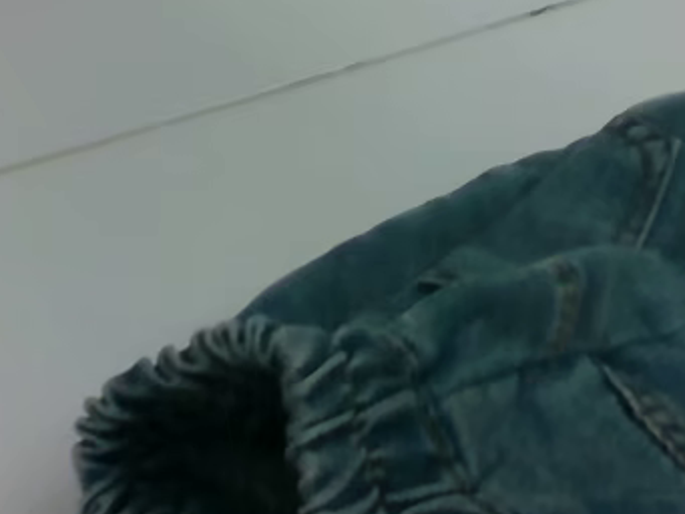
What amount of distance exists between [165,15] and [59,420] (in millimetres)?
287

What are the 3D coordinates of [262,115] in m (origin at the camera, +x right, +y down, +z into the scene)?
(-0.031, -0.055, 0.475)

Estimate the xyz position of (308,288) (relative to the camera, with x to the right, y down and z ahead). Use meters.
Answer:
(-0.009, 0.009, 0.334)

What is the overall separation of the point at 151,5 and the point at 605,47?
205 millimetres

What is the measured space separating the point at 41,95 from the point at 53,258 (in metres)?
0.121

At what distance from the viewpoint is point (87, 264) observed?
1.243 ft

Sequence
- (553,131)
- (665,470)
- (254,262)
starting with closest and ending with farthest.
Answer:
(665,470) < (254,262) < (553,131)

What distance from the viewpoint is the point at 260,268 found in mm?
383

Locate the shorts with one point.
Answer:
(587,424)

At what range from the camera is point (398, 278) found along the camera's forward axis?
34.6cm

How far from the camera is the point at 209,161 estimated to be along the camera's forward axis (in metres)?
0.441

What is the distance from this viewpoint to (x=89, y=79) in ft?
1.621

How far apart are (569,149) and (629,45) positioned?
0.165 m

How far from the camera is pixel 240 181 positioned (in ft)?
1.409

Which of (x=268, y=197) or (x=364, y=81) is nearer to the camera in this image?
(x=268, y=197)

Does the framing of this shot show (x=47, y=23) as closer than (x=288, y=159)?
No

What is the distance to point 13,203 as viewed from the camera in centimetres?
40.7

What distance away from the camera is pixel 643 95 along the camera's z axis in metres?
0.509
